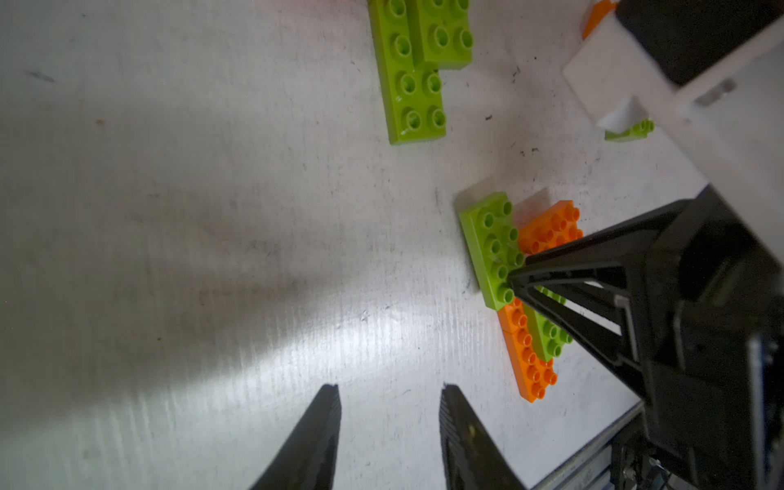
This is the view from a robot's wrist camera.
Exercise: find the lateral displacement from the fingertips to the small green square brick located at [486, 221].
(a) 0.057 m to the right
(b) 0.057 m to the left
Answer:
a
By how much should the gripper move forward to bring its tips level with the small green square brick located at [486, 221]?
(a) 0.041 m
(b) 0.412 m
(c) 0.191 m
(d) 0.089 m
Answer:
d
Test item: indicate whether the orange brick located at [535, 375] is located left or right of the gripper.
(a) right
(b) left
Answer:
a
Robot, how far forward along the tool axis is the lime-green brick located at [409, 80] from your fingertips?
(a) 0.093 m
(b) 0.054 m
Answer:
a
how much sideways and how much vertical for the gripper to target the lime-green brick located at [409, 80]
(a) 0.010 m to the right, 0.094 m up
(b) 0.010 m to the right, 0.094 m down
Answer:
a
Distance from the jaw tips to the orange brick located at [535, 375] along the approach axis?
(a) 0.078 m
(b) 0.172 m
Answer:
a
